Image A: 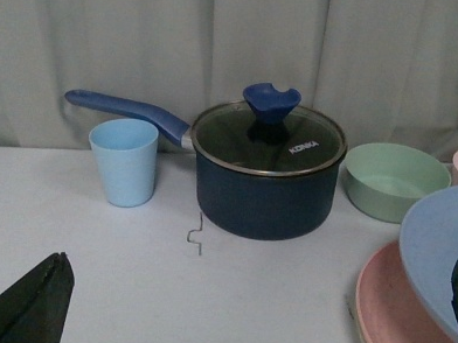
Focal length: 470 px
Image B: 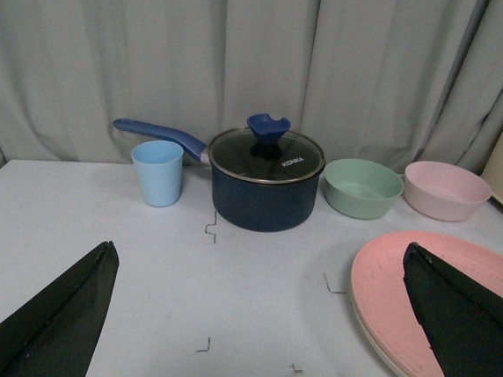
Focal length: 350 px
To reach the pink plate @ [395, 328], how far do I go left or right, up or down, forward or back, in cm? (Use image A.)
To get to the pink plate @ [395, 328]: 14.5 cm to the right, 24.5 cm down and 18.6 cm forward.
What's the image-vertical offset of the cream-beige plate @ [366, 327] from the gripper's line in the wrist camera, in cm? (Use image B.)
Just 23.9 cm down.
